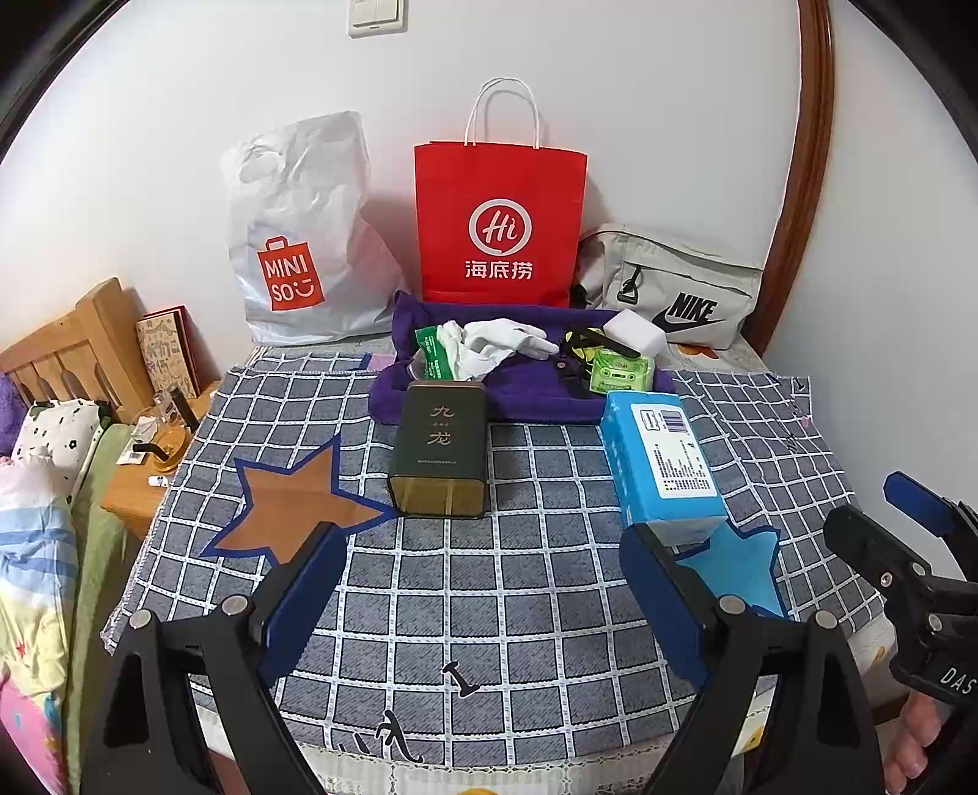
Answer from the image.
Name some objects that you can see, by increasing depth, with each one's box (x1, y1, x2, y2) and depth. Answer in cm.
1. blue star cutout: [676, 520, 787, 617], 29.2 cm
2. blue box: [600, 391, 727, 546], 30.0 cm
3. brown star cutout: [202, 437, 394, 564], 32.1 cm
4. white plastic bag: [221, 111, 405, 346], 40.0 cm
5. green plastic packet: [590, 347, 654, 394], 42.8 cm
6. green plastic packet: [414, 326, 454, 380], 44.5 cm
7. purple fabric tray: [368, 292, 675, 424], 45.3 cm
8. red paper bag: [415, 78, 587, 306], 45.4 cm
9. white glove: [436, 319, 559, 381], 45.8 cm
10. beige Nike bag: [576, 224, 763, 349], 50.4 cm

